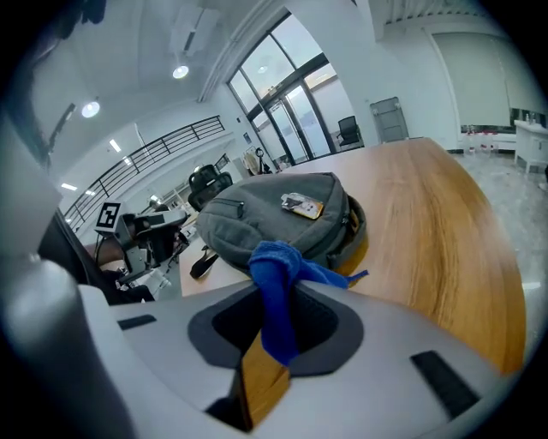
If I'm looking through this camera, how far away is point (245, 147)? 5.26 m
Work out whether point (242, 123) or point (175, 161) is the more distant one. point (242, 123)
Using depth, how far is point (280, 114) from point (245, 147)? 2.18 m
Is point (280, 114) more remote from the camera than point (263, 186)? yes
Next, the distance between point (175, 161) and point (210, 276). 5.38 m
